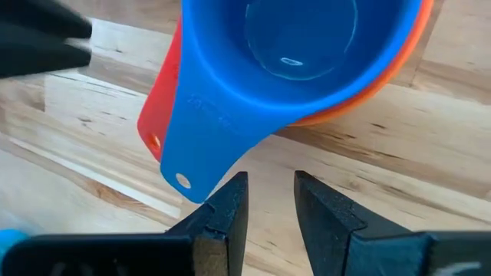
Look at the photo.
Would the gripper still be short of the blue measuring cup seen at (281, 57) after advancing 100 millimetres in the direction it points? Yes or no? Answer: No
